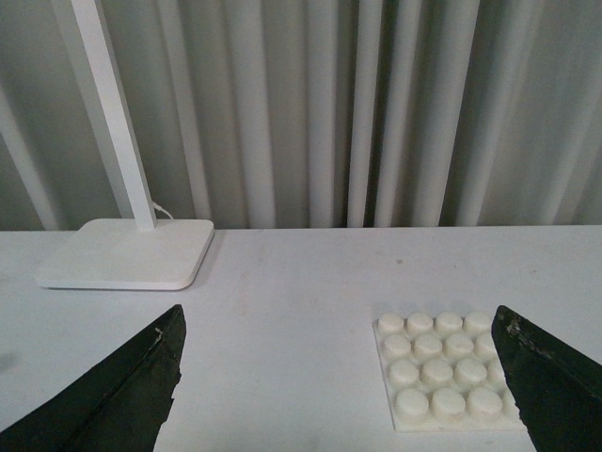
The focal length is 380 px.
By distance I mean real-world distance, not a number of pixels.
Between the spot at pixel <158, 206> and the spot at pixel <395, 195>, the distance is 37.2 centimetres.
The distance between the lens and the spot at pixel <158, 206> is 58.2 centimetres.
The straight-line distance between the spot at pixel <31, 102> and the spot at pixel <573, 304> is 79.1 centimetres.
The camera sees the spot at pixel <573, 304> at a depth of 43.8 centimetres.
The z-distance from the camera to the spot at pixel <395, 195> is 59.2 centimetres.
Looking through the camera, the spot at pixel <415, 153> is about 56.9 centimetres away.
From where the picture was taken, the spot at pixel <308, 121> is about 55.5 centimetres away.
